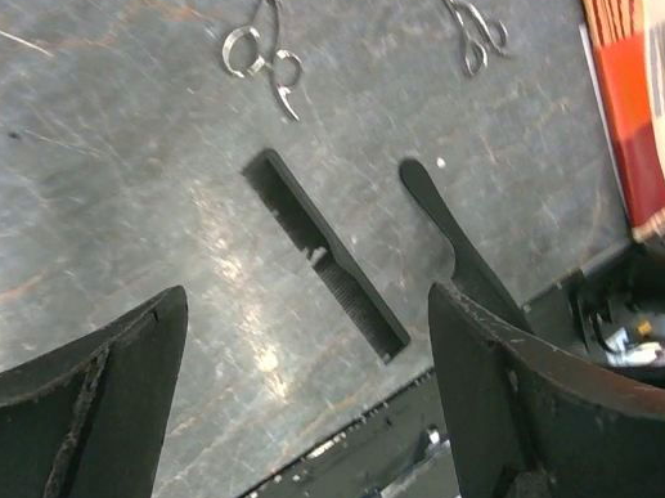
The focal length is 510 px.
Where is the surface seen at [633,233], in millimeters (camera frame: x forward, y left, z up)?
(529, -311, 16)

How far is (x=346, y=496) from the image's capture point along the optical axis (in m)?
0.374

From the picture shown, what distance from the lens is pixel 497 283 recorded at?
437 millimetres

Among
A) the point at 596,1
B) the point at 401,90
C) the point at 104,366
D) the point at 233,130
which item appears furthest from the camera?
the point at 596,1

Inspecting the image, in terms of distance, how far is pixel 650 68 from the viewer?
52.0 cm

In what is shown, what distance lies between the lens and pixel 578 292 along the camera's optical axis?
483 mm

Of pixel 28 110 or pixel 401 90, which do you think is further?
pixel 401 90

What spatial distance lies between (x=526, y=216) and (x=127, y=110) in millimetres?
340

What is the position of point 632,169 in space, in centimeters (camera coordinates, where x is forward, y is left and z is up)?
(50.7, -29.8, 8.0)

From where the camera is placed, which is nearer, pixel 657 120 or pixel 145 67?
pixel 145 67

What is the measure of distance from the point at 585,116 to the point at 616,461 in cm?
49.7

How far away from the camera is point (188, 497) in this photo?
1.034ft

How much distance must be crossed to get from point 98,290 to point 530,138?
0.369m

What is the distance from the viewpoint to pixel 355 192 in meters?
0.358

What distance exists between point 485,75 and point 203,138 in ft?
0.803

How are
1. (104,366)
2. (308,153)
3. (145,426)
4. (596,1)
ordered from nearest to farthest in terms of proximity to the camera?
1. (104,366)
2. (145,426)
3. (308,153)
4. (596,1)

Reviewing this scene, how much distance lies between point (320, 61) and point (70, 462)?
0.305 metres

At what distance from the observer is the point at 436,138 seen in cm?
39.2

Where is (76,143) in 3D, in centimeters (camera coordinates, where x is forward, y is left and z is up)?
(26.5, 13.9, 5.7)

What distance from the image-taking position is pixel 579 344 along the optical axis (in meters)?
0.498

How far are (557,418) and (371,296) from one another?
0.300 metres

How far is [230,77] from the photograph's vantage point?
305 mm

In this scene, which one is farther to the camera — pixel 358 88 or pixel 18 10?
pixel 358 88
